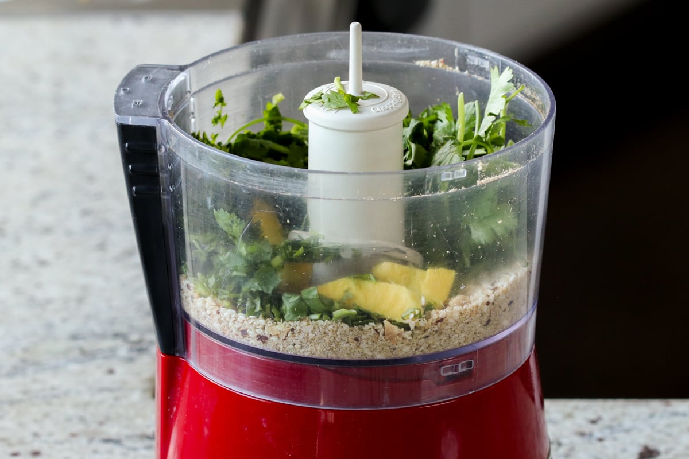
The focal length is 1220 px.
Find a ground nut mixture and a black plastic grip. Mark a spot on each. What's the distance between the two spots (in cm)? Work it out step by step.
Ground nut mixture: pixel (374, 337), depth ≈ 52.9 cm
Black plastic grip: pixel (152, 230), depth ≈ 56.6 cm
Offset across the image ≈ 11.2 cm
Depth offset = 56.6 − 52.9 = 3.7 cm
Total distance = √(offset across the image² + depth offset²) = √(11.2² + 3.7²) = 11.8 cm
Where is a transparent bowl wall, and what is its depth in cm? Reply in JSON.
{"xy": [426, 201], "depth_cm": 51.3}
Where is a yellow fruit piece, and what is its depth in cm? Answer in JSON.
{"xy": [372, 296], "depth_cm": 52.3}
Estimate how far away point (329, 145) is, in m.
0.535
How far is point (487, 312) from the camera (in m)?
0.545
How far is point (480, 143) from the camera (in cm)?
56.1
